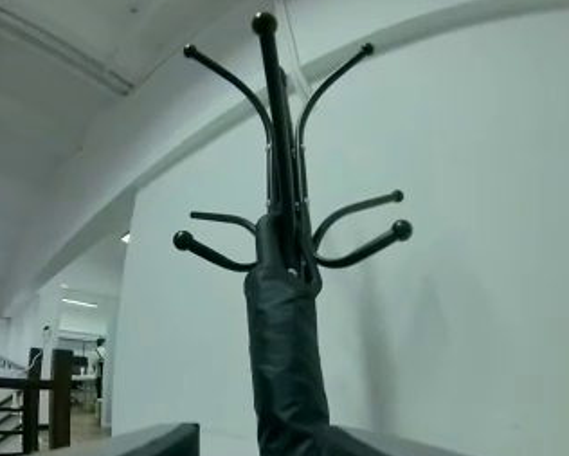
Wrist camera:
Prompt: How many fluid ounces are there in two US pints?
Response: There are 32 US fluid ounces in two US pints.

Prompt: Is the point at <148, 303> more distant from the camera than 250 cm? True or false?
Response: False

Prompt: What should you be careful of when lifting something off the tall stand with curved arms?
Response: Don't tip the stand over.

Prompt: From where this photo was taken, how far away is the spot at <289, 404>? I need it in centimetres. Tell me briefly.
Response: Roughly 18.3 cm from the viewpoint.

Prompt: depth of the point at <337, 94>
I need it in centimetres. Tell me briefly.
Response: Roughly 89.1 cm.

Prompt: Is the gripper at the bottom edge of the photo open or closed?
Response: The gripper is open, with a gap between its two jaws.

Prompt: So is the point at <20, 413> further from the camera than 50 cm, would you say? True or false?
Response: True

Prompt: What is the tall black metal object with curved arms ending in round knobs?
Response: It is a coat rack.

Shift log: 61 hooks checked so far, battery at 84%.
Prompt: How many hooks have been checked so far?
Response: So far, 61 hooks have been checked.

